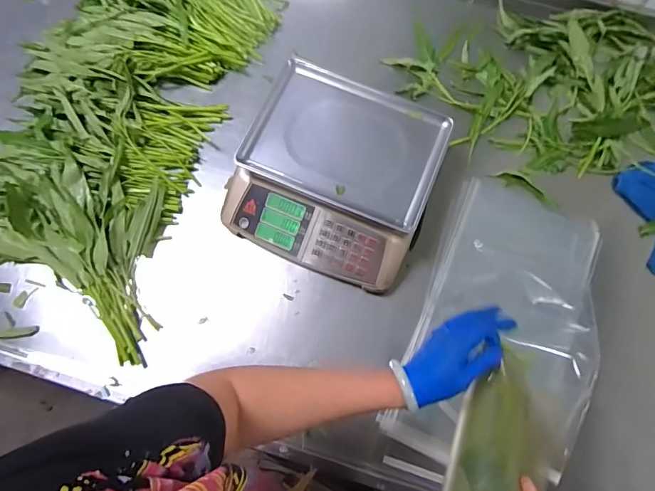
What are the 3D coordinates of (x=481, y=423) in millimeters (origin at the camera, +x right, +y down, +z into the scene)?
(172, 199, 474)

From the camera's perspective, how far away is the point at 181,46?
77.5cm

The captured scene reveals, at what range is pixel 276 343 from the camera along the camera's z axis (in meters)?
0.698

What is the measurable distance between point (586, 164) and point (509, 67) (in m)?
0.234

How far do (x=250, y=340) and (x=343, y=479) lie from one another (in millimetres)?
251

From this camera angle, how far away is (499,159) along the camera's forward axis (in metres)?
0.770

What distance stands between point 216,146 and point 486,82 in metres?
0.517

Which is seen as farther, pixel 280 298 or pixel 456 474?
pixel 280 298

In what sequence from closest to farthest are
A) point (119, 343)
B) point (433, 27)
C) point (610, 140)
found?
point (119, 343) → point (610, 140) → point (433, 27)

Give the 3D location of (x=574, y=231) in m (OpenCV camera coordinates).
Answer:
(0.420, -0.024, 0.720)

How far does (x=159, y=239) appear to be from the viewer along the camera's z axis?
2.388 ft

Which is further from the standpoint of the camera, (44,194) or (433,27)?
(433,27)

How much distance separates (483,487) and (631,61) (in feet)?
2.626

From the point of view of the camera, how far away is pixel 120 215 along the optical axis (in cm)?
70.9

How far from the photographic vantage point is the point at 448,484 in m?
0.446

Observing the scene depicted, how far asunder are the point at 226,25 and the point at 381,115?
14.02 inches

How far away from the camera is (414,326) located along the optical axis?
70.5cm

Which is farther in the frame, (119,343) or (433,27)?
(433,27)

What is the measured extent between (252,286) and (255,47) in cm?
46.0

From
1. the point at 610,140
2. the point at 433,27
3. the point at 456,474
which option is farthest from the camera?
the point at 433,27

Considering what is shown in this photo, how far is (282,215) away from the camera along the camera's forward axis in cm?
69.5

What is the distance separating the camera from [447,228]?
2.456 feet

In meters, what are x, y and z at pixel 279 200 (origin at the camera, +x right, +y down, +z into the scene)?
(-0.078, -0.074, 0.690)
